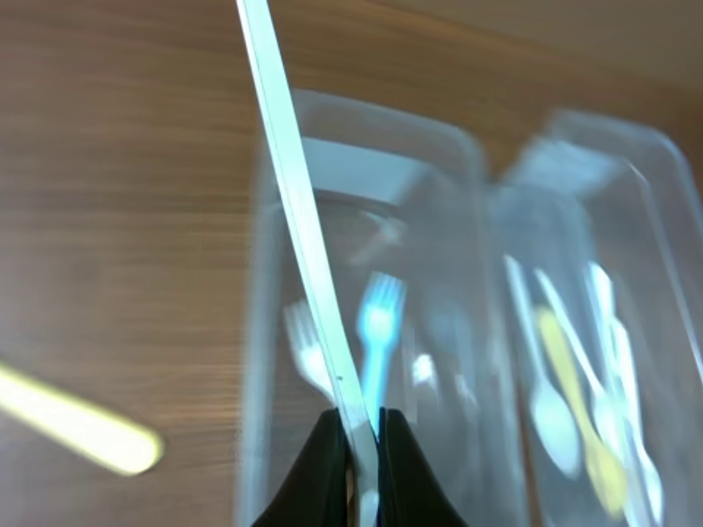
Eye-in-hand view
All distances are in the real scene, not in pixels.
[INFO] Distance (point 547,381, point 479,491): 102 mm.
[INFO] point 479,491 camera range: 322 mm.
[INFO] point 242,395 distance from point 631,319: 351 mm.
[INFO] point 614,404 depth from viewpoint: 378 mm.
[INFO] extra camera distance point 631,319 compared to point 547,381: 59 mm.
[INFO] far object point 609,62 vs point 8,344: Point 609,62.
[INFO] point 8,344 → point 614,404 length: 424 mm.
